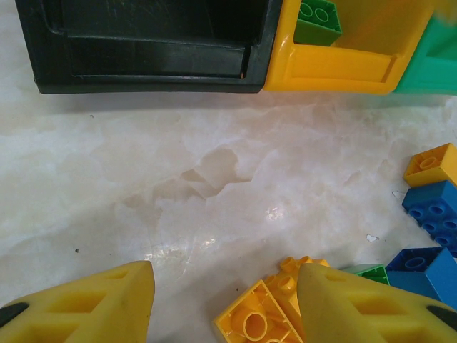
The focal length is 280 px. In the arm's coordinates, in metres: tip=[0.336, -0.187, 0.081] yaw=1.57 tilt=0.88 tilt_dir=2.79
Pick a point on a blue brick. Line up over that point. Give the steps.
Blue brick: pixel (430, 203)
Going straight down, the gripper lands at: (178, 277)
Gap right in the image ~ 0.183 m
Gap up in the image ~ 0.052 m
Image right, in the arm's axes = (cos(yaw), sin(yaw)) = (cos(1.57), sin(1.57)) = (0.001, 1.000)
Image up, in the arm's axes = (-sin(yaw), cos(yaw)) = (-1.000, 0.001)
Move = gap right * image right + gap up * image up = 0.183 * (0.001, 1.000) + 0.052 * (-1.000, 0.001) = (-0.052, 0.183) m
New position = tip + move = (0.336, -0.187) + (-0.052, 0.183) = (0.284, -0.004) m
Length of the move = sqrt((-0.052)**2 + 0.183**2) = 0.190 m
Lined up to begin with (within 0.02 m)? 0.190 >= 0.02, so no
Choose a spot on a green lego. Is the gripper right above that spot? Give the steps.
Green lego: pixel (318, 28)
Going straight down, the gripper lands at: (178, 277)
Gap right in the image ~ 0.087 m
Gap up in the image ~ 0.176 m
Image right, in the arm's axes = (cos(yaw), sin(yaw)) = (cos(1.57), sin(1.57)) = (0.001, 1.000)
Image up, in the arm's axes = (-sin(yaw), cos(yaw)) = (-1.000, 0.001)
Move = gap right * image right + gap up * image up = 0.087 * (0.001, 1.000) + 0.176 * (-1.000, 0.001) = (-0.176, 0.087) m
New position = tip + move = (0.336, -0.187) + (-0.176, 0.087) = (0.160, -0.100) m
Length of the move = sqrt((-0.176)**2 + 0.087**2) = 0.196 m
Lined up (within 0.02 m)? 0.196 >= 0.02, so no
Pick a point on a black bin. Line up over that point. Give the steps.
Black bin: pixel (89, 46)
Going straight down, the gripper lands at: (178, 277)
Gap right in the image ~ -0.059 m
Gap up in the image ~ 0.098 m
Image right, in the arm's axes = (cos(yaw), sin(yaw)) = (cos(1.57), sin(1.57)) = (0.001, 1.000)
Image up, in the arm's axes = (-sin(yaw), cos(yaw)) = (-1.000, 0.001)
Move = gap right * image right + gap up * image up = -0.059 * (0.001, 1.000) + 0.098 * (-1.000, 0.001) = (-0.098, -0.059) m
New position = tip + move = (0.336, -0.187) + (-0.098, -0.059) = (0.238, -0.246) m
Length of the move = sqrt((-0.098)**2 + (-0.059)**2) = 0.114 m
Lined up to begin with (within 0.02 m)? 0.114 >= 0.02, so no
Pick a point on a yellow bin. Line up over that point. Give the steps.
Yellow bin: pixel (367, 61)
Going straight down, the gripper lands at: (178, 277)
Gap right in the image ~ 0.114 m
Gap up in the image ~ 0.143 m
Image right, in the arm's axes = (cos(yaw), sin(yaw)) = (cos(1.57), sin(1.57)) = (0.001, 1.000)
Image up, in the arm's axes = (-sin(yaw), cos(yaw)) = (-1.000, 0.001)
Move = gap right * image right + gap up * image up = 0.114 * (0.001, 1.000) + 0.143 * (-1.000, 0.001) = (-0.143, 0.114) m
New position = tip + move = (0.336, -0.187) + (-0.143, 0.114) = (0.193, -0.073) m
Length of the move = sqrt((-0.143)**2 + 0.114**2) = 0.183 m
Lined up to begin with (within 0.02 m)? 0.183 >= 0.02, so no
